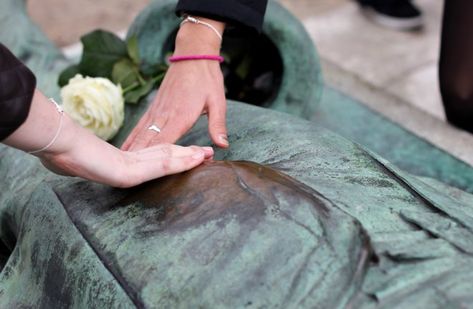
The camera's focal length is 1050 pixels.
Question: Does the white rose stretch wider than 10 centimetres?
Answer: No.

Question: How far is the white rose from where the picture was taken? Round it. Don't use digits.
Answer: One hundred nineteen centimetres.

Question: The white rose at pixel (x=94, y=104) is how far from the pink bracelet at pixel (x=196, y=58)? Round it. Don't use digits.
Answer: Fourteen centimetres.

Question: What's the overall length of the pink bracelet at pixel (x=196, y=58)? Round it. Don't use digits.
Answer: Six centimetres.

